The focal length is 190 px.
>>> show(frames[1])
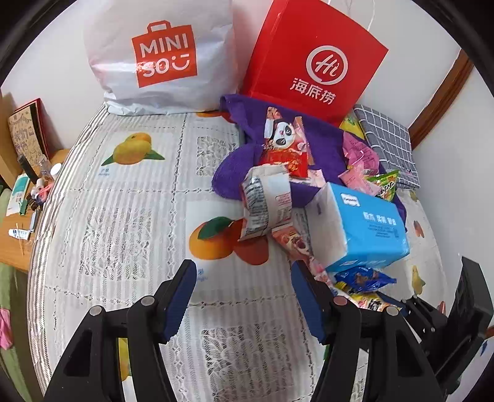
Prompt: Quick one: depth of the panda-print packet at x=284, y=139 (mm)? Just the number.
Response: 244

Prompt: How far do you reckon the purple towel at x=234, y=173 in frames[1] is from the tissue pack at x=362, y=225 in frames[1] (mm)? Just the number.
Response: 148

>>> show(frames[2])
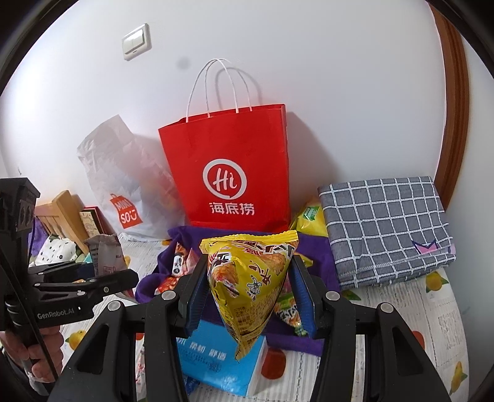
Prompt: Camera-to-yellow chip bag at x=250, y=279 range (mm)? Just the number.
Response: 86

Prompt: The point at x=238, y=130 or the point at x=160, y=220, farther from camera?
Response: point at x=160, y=220

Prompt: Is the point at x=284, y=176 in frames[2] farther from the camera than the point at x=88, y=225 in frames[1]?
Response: Yes.

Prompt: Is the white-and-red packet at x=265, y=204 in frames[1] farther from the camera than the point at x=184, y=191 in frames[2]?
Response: No.

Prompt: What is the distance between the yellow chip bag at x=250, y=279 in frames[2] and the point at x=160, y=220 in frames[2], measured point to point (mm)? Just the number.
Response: 388

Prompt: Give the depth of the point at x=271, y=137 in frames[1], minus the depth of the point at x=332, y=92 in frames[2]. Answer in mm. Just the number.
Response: -62

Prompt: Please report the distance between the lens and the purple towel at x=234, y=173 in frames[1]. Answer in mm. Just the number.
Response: 199

